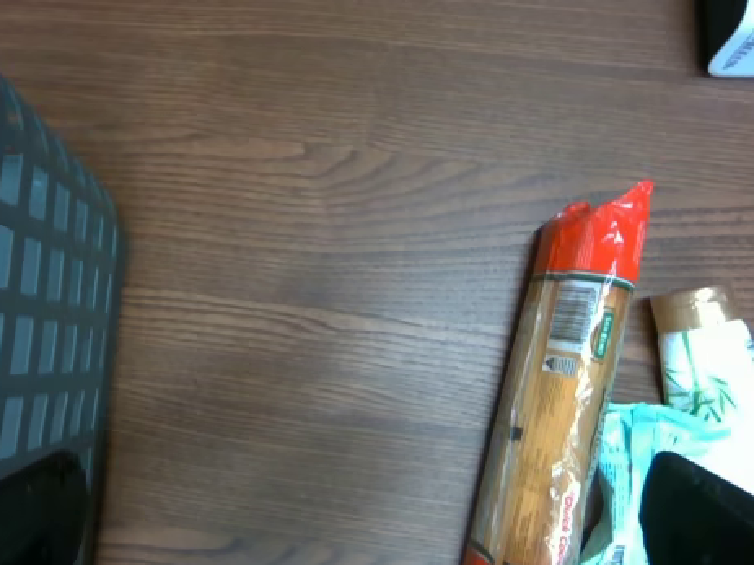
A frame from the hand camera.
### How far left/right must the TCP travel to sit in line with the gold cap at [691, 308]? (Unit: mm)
Right 219 mm.

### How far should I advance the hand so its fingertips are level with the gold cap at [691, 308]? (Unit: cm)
About 23.3 cm.

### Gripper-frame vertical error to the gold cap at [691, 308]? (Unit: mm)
Down 86 mm.

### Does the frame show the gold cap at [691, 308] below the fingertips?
No.

